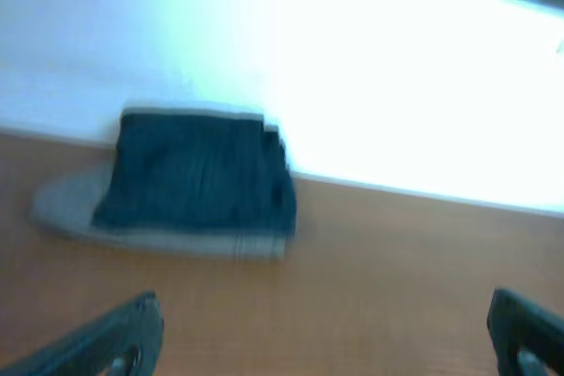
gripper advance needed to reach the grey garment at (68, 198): 0.291 meters.
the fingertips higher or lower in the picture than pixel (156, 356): Higher.
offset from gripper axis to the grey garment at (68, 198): 0.317 meters left, 0.120 meters down.
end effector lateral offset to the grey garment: 0.317 meters left.
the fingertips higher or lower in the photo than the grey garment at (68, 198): Lower.
